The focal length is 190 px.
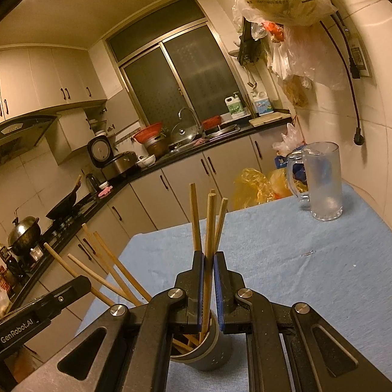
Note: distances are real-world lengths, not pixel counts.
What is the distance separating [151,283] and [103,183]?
1.474 m

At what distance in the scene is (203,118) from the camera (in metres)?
1.798

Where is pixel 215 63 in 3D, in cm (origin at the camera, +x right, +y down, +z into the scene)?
(17.8, -135.2, 151.8)

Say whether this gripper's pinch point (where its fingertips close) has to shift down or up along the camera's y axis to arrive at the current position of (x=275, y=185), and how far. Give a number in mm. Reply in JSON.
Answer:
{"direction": "up", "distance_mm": 96}

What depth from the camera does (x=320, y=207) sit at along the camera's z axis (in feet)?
1.039

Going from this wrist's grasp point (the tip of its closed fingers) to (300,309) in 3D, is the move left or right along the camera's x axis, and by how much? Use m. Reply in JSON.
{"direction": "right", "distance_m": 0.036}

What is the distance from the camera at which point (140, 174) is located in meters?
1.513

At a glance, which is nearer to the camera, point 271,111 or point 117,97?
point 271,111

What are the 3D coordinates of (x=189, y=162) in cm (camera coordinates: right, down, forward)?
(-5.0, -25.4, 138.6)

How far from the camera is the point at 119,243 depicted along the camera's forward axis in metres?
1.248

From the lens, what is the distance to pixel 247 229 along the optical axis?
0.405 m

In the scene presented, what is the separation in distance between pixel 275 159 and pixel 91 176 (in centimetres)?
163.5

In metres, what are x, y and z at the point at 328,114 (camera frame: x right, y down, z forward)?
(0.517, -0.337, 0.546)

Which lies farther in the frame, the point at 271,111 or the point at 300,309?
the point at 271,111

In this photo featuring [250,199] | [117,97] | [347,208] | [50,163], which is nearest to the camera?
[347,208]

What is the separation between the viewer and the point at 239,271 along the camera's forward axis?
31.2cm

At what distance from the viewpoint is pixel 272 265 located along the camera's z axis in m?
0.288

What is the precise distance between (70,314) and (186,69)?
2216 mm

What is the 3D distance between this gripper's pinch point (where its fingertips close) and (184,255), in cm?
30.6

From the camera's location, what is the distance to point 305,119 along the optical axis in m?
0.821

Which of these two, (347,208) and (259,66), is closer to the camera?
(347,208)

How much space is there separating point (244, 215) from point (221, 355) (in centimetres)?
34.3

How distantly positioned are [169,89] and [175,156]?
2.811 ft

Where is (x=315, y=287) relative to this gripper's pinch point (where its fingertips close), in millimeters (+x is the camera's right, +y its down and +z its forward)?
(171, 89, 84)

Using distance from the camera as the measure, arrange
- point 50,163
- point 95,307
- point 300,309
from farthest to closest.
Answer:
point 50,163 > point 95,307 > point 300,309

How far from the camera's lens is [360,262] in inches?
7.67

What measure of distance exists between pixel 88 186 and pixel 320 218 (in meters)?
1.924
